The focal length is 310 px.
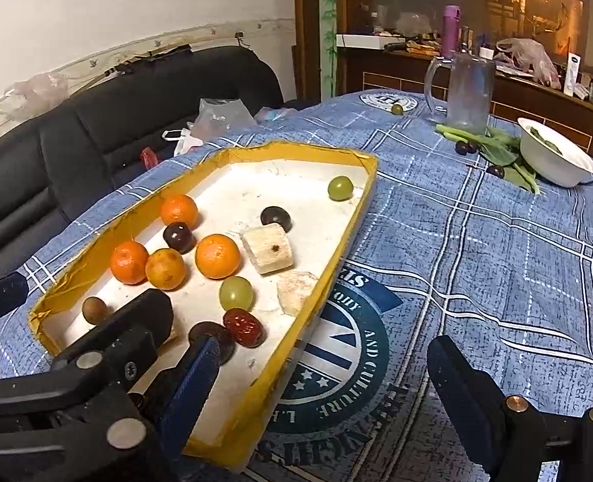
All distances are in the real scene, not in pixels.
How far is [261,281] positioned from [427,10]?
4.651 ft

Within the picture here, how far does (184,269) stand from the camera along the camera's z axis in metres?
0.228

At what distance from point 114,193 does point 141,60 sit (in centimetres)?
96.0

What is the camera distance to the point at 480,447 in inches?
2.25

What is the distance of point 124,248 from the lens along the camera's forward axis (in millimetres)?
223

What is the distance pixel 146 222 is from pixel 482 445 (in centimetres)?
29.3

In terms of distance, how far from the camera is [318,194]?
32.1 centimetres

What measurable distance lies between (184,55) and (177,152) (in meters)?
0.450

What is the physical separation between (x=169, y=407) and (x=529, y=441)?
90 millimetres

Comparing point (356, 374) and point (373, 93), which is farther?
point (373, 93)

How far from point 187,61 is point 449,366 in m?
1.297

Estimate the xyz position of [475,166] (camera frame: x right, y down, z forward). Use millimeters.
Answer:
(246, -106, 375)

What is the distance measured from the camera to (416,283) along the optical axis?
21.1 centimetres

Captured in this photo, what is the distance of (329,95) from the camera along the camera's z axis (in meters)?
1.539

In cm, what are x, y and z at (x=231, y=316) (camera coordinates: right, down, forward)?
(-4.0, 4.5, 18.4)

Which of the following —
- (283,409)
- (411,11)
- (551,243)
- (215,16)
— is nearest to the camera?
(283,409)

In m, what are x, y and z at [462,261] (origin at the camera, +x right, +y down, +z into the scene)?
(0.138, 0.016, 0.234)

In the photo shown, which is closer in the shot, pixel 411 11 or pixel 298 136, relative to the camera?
pixel 298 136

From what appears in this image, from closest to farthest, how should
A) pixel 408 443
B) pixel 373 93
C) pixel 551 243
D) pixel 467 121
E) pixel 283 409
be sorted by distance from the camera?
pixel 408 443
pixel 283 409
pixel 551 243
pixel 467 121
pixel 373 93

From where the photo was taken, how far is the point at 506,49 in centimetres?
83.1

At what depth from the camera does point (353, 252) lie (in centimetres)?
25.3

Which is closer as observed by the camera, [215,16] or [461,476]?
[461,476]

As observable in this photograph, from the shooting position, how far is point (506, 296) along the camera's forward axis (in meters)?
0.196
